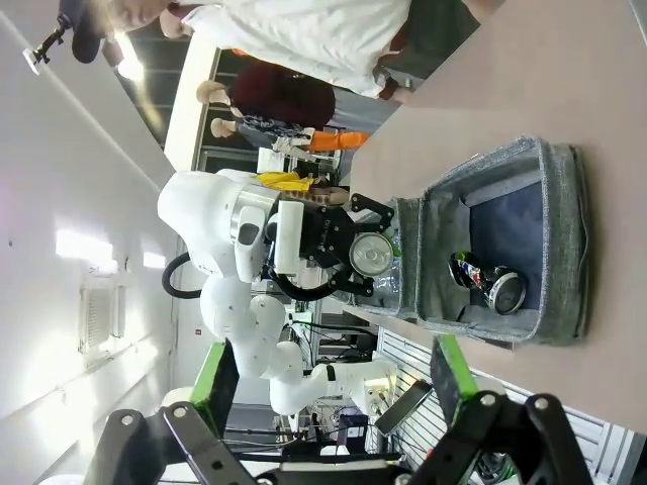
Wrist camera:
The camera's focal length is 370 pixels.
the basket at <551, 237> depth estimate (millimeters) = 310
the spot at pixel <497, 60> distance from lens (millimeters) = 499
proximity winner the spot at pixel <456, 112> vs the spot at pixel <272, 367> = spot at pixel <456, 112>
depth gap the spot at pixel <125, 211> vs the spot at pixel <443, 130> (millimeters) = 2858
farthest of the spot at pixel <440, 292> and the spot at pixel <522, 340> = spot at pixel <440, 292>
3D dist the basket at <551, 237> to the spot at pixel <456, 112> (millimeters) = 418
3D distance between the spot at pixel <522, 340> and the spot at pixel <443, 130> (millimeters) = 501
